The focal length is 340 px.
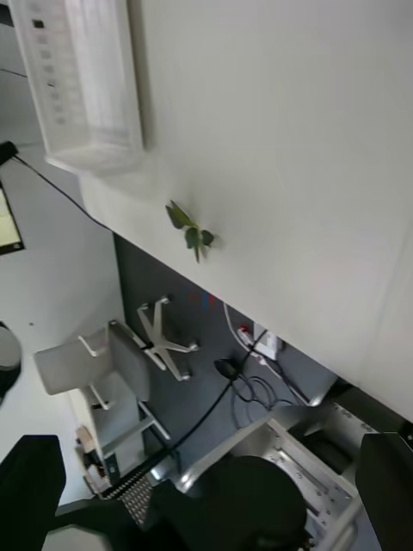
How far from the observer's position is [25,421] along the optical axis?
2.85 meters

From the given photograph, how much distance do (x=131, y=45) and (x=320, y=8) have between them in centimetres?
36.4

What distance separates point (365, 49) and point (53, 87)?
0.65 meters

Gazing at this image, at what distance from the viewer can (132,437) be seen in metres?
3.56

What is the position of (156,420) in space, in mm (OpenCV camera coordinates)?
(-470, 1471, 3446)

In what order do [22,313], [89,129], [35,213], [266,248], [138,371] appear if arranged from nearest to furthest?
[266,248] < [89,129] < [138,371] < [35,213] < [22,313]

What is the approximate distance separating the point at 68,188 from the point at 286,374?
5.881 ft

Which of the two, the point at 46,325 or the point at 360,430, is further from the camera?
the point at 46,325

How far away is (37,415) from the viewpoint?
9.537 feet

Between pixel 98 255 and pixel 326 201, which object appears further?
pixel 98 255

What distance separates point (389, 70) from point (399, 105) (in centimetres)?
3.2

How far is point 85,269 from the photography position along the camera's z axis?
2675 millimetres

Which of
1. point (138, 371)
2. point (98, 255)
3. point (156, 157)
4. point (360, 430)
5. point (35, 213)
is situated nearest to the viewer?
point (360, 430)

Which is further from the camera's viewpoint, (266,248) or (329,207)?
(266,248)

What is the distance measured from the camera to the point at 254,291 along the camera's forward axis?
0.55 metres

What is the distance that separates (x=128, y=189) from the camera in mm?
755

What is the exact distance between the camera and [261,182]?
0.46m

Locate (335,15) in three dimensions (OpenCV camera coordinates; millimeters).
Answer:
(126, -247, 316)

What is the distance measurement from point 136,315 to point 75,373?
2.640 feet

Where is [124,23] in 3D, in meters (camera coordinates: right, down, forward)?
(-0.121, -0.394, 0.521)

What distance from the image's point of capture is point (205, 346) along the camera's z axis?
7.316 feet

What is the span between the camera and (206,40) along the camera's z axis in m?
0.44

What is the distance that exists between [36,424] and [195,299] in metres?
1.99
